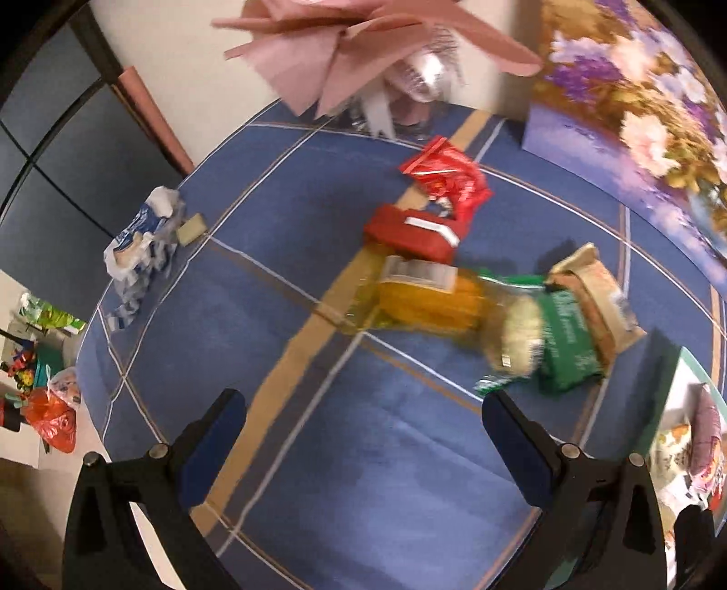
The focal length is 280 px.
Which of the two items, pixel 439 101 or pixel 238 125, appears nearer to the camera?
pixel 439 101

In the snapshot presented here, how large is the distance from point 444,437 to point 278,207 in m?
0.29

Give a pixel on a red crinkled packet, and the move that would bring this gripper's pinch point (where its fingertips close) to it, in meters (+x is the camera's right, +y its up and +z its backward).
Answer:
(448,174), offset (0.075, 0.153, -0.083)

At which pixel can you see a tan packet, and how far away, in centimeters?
(595, 301), 15.5 centimeters

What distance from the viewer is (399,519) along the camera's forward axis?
158mm

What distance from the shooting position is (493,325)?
6.01 inches

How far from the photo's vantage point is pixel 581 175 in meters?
0.24

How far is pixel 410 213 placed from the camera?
228 millimetres

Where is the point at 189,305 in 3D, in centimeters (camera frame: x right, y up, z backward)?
(-19.4, 0.6, -27.0)

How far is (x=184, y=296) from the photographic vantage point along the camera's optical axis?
0.28 meters

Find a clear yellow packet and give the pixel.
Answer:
(427, 299)

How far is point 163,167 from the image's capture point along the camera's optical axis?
89.9 centimetres

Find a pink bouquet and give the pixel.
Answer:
[363,41]

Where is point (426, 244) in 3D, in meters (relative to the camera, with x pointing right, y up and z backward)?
(0.051, 0.053, -0.213)

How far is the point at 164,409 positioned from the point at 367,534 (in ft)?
0.76

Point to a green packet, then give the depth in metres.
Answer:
[567, 344], 0.159 metres

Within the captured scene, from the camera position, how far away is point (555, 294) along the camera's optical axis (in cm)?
17.3

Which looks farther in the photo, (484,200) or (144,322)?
(144,322)

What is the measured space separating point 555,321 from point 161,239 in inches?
16.69

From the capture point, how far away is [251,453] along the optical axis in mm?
196

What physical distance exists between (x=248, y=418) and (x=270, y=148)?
0.38 m

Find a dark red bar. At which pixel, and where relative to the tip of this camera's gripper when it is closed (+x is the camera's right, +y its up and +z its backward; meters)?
[416,233], offset (0.044, 0.098, -0.088)

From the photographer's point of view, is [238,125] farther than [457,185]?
Yes
